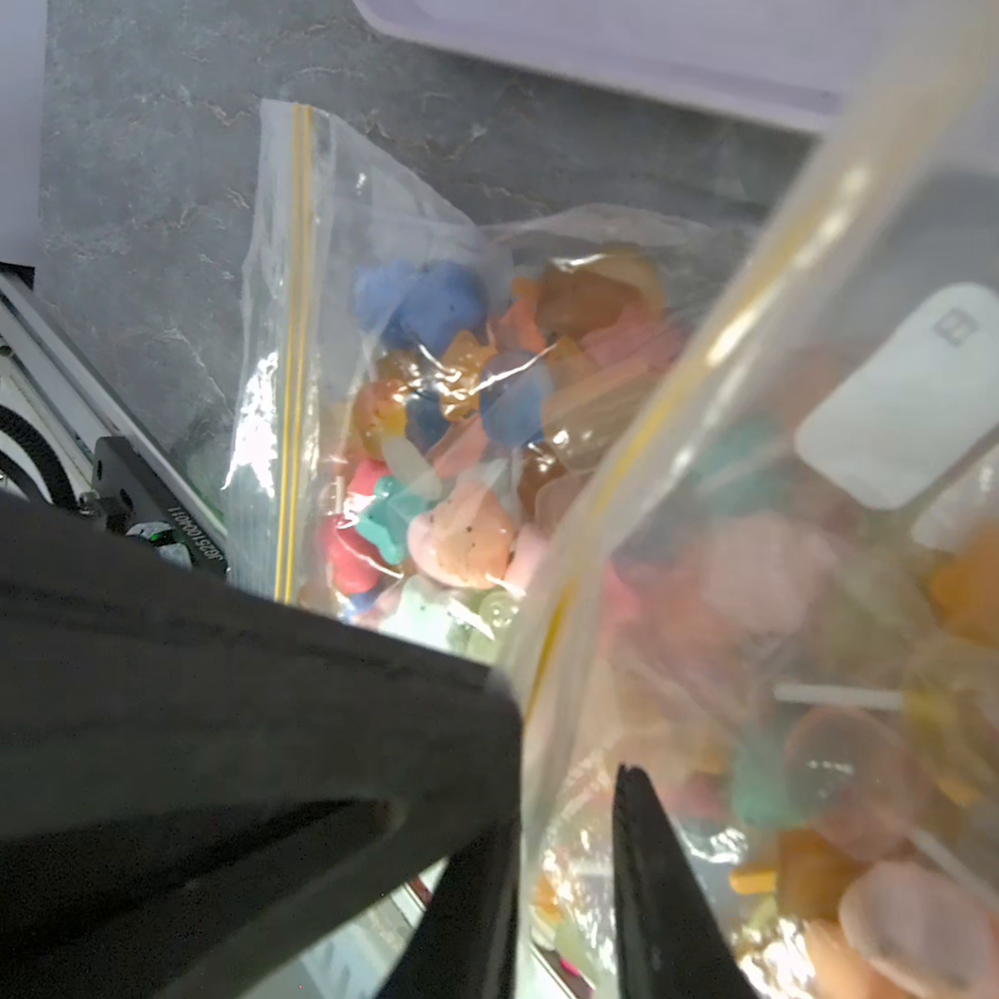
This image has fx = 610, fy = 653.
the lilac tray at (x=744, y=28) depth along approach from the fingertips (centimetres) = 8.1
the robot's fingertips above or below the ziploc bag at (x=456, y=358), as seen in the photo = below
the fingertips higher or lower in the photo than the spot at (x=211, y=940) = higher
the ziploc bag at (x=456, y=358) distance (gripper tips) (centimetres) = 9.8
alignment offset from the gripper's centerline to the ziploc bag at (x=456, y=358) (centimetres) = 2.6 left; 4.3 up
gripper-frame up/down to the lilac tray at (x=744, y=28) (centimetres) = 10.7 up
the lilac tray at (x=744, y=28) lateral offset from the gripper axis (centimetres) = 3.6 right
